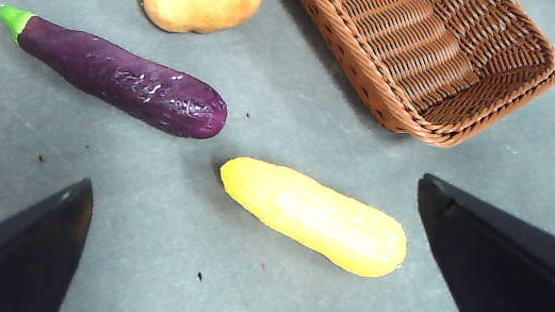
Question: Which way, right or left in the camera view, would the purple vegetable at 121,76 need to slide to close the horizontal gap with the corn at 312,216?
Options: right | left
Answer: right

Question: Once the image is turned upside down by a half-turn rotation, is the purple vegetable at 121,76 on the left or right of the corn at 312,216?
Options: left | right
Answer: right

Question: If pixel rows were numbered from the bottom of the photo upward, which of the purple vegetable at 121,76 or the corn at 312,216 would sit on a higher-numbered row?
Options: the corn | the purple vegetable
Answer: the purple vegetable

